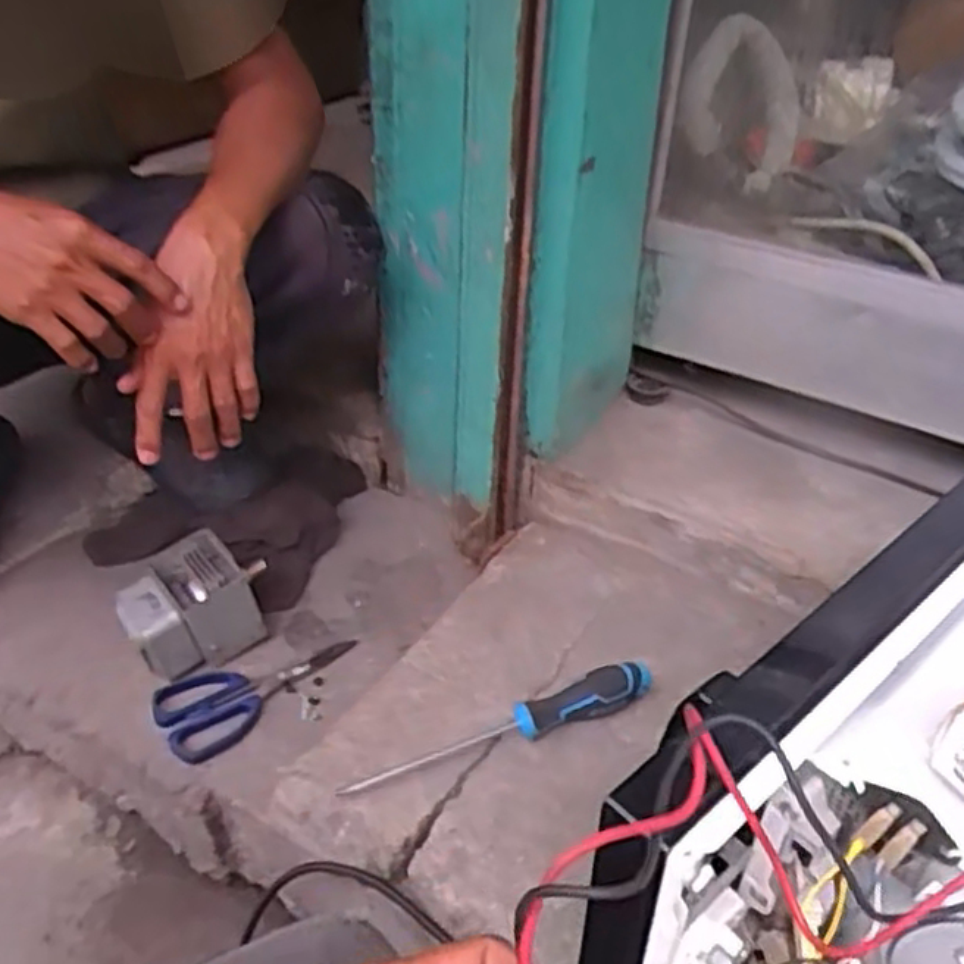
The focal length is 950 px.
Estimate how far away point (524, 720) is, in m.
0.70
